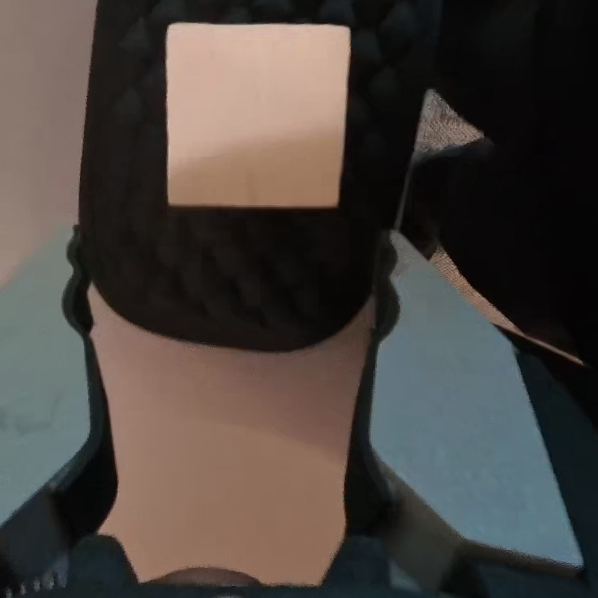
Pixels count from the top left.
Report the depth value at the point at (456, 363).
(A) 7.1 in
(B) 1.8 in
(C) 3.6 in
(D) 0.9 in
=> C
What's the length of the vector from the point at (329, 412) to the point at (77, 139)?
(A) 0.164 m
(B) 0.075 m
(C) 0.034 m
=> A
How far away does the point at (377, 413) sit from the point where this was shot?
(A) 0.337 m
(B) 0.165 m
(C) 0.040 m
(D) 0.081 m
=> D
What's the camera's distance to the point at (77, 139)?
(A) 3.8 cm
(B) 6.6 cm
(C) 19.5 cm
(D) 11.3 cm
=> C
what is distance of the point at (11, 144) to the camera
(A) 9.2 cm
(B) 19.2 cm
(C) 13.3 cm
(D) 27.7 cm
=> B
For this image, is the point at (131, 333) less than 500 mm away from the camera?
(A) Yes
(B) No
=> A
